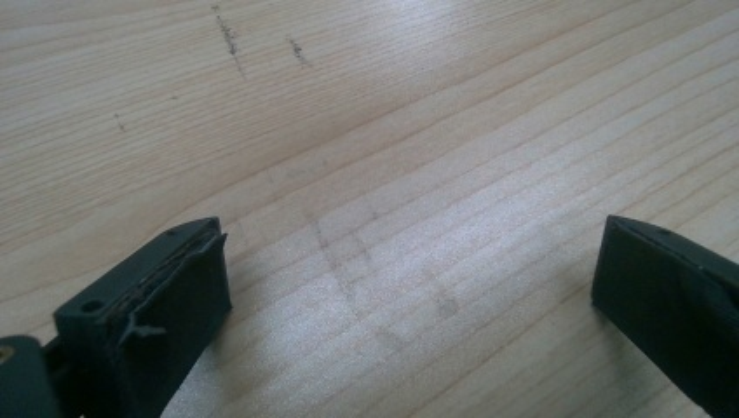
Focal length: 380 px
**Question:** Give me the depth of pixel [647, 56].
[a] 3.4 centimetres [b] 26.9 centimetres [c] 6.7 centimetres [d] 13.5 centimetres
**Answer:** [d]

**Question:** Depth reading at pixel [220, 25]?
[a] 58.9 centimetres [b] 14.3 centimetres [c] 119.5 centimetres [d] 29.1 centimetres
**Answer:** [b]

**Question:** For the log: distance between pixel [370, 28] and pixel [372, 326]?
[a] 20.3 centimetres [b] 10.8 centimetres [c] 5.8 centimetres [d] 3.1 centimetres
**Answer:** [b]

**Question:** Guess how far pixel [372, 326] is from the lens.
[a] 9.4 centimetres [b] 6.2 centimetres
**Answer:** [a]

